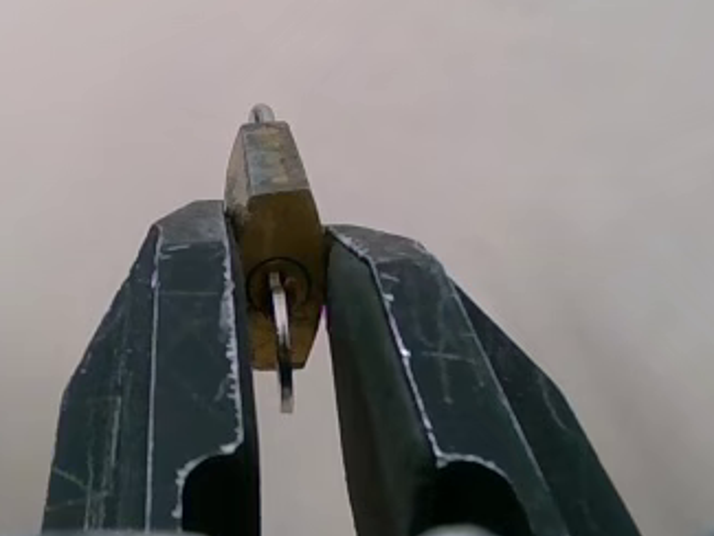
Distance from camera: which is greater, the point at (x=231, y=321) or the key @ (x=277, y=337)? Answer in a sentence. The key @ (x=277, y=337) lies farther out.
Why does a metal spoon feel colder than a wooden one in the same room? Metal conducts heat away from your hand faster than wood does.
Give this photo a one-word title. Padlock
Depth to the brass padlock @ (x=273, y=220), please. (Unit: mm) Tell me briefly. 95 millimeters from the camera.
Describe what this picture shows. Two dark, scuffed gripper jaws hold a brass padlock with a key in it against a plain pale background.
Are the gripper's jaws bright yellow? No, they're dark.
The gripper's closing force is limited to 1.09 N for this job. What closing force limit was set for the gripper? 1.09 N
